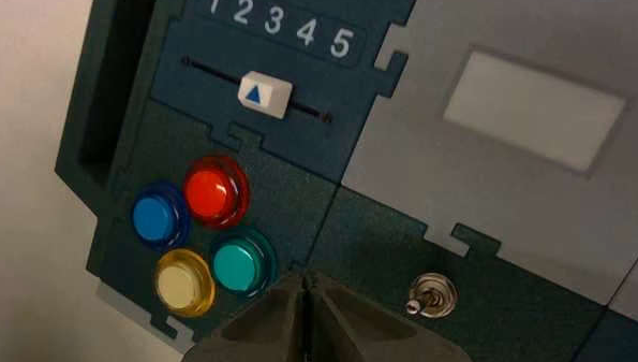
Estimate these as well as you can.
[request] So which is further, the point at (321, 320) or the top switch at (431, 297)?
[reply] The top switch at (431, 297) is the farther one.
